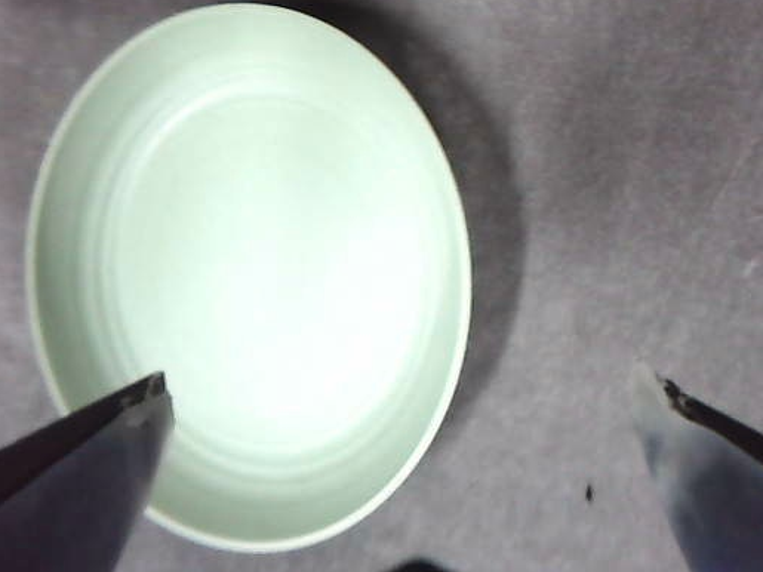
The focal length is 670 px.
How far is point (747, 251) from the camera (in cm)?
20.1
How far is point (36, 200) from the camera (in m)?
0.278
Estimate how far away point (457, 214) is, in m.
0.211
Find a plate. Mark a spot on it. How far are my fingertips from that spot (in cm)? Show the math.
Where the fingertips would meet: at (406, 390), depth: about 13.4 cm
Plate: at (240, 273), depth: about 26.7 cm
Forward = object depth - fingertip depth = 26.7 - 13.4 = 13.3 cm
Right of the fingertips: about -6.7 cm
Down from the fingertips: about -2.1 cm
Straight-line distance = sqrt(forward^2 + right^2 + down^2) = sqrt(13.3^2 + (-6.7)^2 + (-2.1)^2) = 15.0 cm
